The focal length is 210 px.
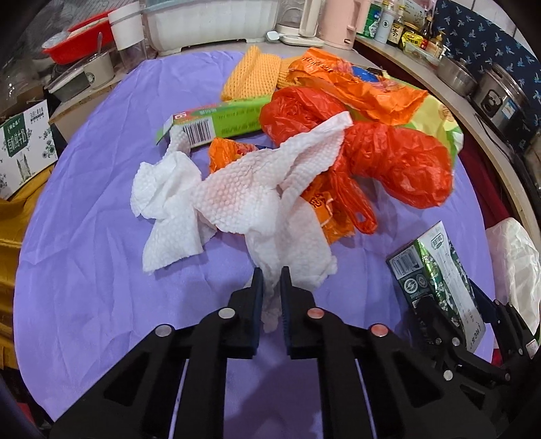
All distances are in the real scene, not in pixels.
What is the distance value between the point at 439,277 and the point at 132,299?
23.0cm

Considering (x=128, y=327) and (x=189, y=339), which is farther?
(x=128, y=327)

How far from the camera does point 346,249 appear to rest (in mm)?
160

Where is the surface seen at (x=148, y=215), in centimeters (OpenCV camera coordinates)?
(-9.3, -0.3, 13.9)

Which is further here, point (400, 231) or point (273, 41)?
point (273, 41)

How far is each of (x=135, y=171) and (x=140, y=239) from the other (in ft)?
0.252

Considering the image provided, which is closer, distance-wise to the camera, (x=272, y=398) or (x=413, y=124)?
(x=272, y=398)

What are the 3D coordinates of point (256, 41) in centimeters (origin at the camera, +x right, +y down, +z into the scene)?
(-4.5, -53.8, 45.8)

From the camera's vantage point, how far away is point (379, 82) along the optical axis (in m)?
0.155

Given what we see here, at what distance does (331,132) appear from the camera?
0.127 m

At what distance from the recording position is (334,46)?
0.523 metres

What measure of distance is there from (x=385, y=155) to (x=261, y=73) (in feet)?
0.755

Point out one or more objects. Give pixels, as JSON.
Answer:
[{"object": "purple counter", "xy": [85, 270]}]

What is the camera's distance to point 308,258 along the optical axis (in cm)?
12.8

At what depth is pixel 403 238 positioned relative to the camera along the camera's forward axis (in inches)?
6.76

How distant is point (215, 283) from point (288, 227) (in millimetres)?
65

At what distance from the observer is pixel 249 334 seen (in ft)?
0.228

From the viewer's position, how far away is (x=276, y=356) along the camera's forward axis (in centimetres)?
12.0
